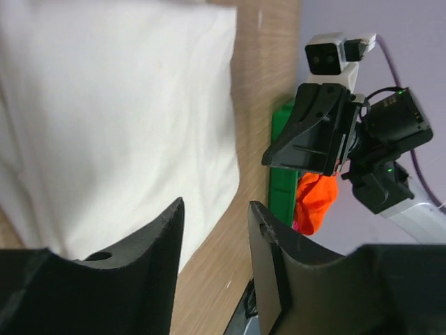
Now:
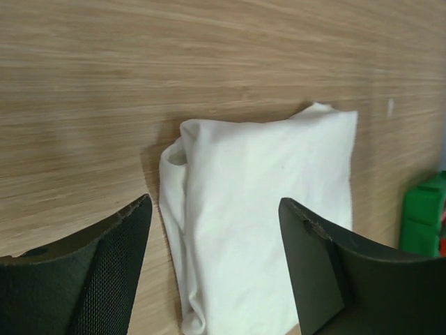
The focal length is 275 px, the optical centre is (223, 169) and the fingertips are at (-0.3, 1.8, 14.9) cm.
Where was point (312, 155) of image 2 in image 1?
[193, 57]
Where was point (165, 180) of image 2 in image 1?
out of view
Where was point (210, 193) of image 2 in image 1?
[53, 86]
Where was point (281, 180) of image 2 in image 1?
[161, 85]
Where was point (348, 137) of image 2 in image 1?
[228, 40]
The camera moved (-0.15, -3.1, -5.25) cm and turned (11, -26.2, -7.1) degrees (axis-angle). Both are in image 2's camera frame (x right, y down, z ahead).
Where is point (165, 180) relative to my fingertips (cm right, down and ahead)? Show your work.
Same point in image 1: out of view, so can't triangulate
Depth by eye ≈ 18.6 cm
Right of the camera = (x − centre x) × depth / focal length = (165 − 223) × 18.6 / 275 = -3.9 cm
Down from the camera = (y − centre y) × depth / focal length = (180 − 169) × 18.6 / 275 = 0.7 cm
From the fingertips = (right, down, depth) − fingertips = (-3.9, 0.7, 18.6) − (-0.3, 1.8, 14.9) = (-3.6, -1.1, 3.7) cm
Between the fingers? no
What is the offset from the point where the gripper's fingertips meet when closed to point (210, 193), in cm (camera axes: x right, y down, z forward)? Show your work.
Same point in image 1: (53, 86)
Lens distortion: small
Corrected for the turn = (53, 86) rotated by (-11, 26.2, 7.1) degrees = (206, 139)
Shift in y = 139 − 193 = -54 px
Pixels from centre = 139 − 169 = -30 px
Depth = (focal length × move down − pixels from centre × move ahead) / shift = (275 × (-3.1) − (-30) × (-5.25)) / (-54) = (-852.5 − 157.5) / (-54) = -1010 / (-54) = 18.7 cm
Right of the camera = (x − centre x) × depth / focal length = (210 − 223) × 18.7 / 275 = -0.9 cm
Down from the camera = (y − centre y) × depth / focal length = (193 − 169) × 18.7 / 275 = 1.6 cm
From the fingertips = (right, down, depth) − fingertips = (-0.9, 1.6, 18.7) − (-0.3, 1.8, 14.9) = (-0.6, -0.2, 3.8) cm
Between the fingers? no
